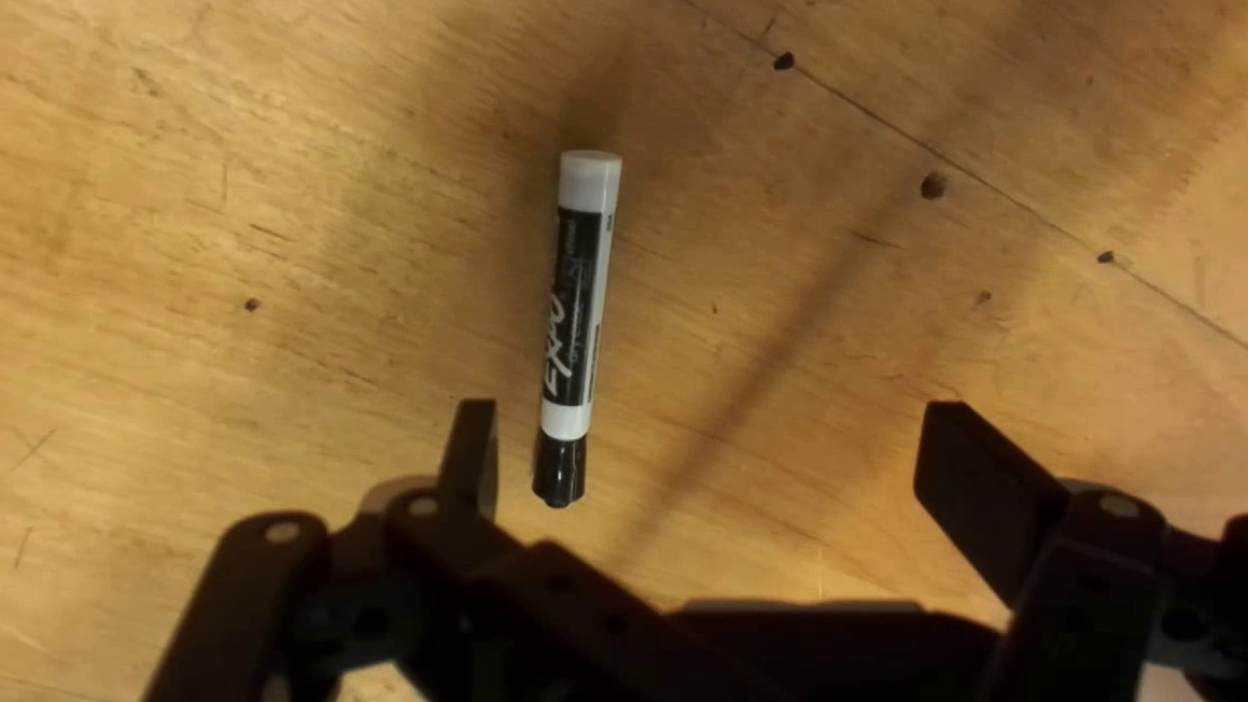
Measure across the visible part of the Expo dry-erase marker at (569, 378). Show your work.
Physical size ≈ 11.6 cm
Edge pixels: (556, 508), (592, 151)
Size in pixels = √((592 − 556)² + (508 − 151)²) = 359 px
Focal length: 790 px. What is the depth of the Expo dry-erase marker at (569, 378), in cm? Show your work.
Distance from the camera = focal length × physical size ÷ size in pixels = 790 × 11.6 ÷ 359 = 25.5 cm
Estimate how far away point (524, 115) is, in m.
0.231
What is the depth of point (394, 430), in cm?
25.9
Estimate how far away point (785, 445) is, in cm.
28.8
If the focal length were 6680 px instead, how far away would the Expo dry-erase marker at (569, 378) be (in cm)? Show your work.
Distance from the camera = focal length × physical size ÷ size in pixels = 6680 × 11.6 ÷ 359 = 215.8 cm
